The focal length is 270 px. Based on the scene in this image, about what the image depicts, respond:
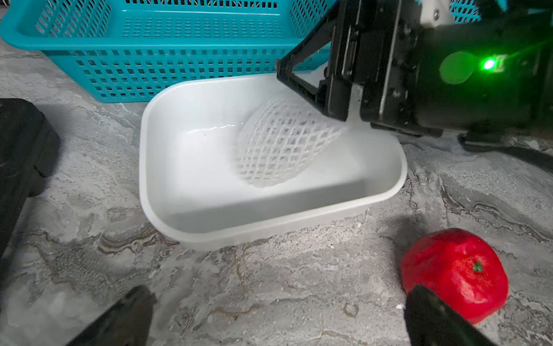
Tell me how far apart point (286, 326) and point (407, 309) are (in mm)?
162

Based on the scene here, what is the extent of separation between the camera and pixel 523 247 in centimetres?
30.1

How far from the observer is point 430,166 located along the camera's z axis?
13.57 inches

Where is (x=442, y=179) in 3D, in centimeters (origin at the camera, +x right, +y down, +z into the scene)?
(21.0, 0.7, 33.6)

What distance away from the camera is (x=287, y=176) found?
27.7 cm

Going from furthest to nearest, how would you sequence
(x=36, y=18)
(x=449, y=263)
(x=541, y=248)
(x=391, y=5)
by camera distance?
1. (x=541, y=248)
2. (x=36, y=18)
3. (x=449, y=263)
4. (x=391, y=5)

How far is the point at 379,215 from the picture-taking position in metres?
0.30

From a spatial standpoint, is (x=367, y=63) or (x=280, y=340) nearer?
(x=367, y=63)

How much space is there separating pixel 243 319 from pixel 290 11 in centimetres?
44.3

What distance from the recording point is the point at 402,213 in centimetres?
30.5

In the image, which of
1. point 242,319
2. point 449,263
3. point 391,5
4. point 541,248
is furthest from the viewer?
point 541,248

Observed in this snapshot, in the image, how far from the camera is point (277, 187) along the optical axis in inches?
11.90

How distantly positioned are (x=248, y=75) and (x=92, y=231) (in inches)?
8.27

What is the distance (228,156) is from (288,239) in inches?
4.41

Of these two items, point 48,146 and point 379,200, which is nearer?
point 379,200

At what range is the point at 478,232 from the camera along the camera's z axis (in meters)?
0.30

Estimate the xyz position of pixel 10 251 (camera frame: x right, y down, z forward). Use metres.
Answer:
(-0.230, 0.063, 0.242)

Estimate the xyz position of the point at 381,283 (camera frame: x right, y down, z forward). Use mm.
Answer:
(101, 99, 264)

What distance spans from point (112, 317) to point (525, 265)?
1.252 ft

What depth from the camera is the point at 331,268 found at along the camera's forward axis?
266mm

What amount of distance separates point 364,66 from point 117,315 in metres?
0.16

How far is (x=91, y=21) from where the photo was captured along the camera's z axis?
348 millimetres

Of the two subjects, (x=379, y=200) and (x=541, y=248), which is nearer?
(x=379, y=200)
